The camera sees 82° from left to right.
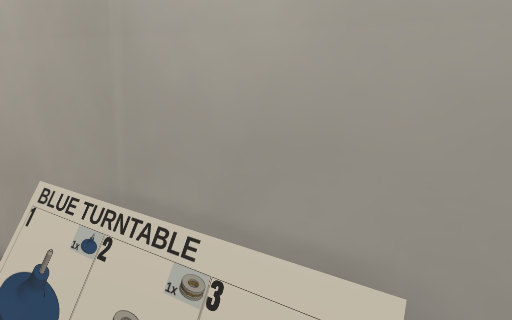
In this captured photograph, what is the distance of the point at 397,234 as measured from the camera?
0.256 metres

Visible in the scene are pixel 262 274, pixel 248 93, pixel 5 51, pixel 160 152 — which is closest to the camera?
pixel 262 274

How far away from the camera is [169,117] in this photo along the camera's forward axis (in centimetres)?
35.2

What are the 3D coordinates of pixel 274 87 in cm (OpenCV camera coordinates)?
(1.8, -7.0, 28.5)

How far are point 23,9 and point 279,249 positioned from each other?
0.518 m

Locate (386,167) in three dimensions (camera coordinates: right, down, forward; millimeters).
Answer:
(111, 6, 251)

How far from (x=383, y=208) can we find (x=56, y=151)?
485 mm

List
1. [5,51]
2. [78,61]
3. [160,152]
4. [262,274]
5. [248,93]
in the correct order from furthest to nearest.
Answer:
[5,51] → [78,61] → [160,152] → [248,93] → [262,274]

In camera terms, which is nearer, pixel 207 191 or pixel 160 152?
pixel 207 191

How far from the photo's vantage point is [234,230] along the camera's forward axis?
0.336 metres

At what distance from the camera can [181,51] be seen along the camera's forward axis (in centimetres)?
32.8

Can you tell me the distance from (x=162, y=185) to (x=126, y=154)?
7.2 centimetres

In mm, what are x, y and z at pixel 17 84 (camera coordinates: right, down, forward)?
(-398, -126, 492)

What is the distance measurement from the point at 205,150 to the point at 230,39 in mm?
122

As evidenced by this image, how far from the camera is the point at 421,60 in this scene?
22.7 cm

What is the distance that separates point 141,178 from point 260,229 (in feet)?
0.593

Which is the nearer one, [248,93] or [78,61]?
[248,93]

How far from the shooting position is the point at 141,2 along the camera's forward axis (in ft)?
1.123

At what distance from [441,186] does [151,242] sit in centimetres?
25.8

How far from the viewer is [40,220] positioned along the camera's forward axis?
0.348 meters

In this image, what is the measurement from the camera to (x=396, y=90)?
0.238m

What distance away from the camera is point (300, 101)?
27.6 centimetres

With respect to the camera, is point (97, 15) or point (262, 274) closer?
point (262, 274)
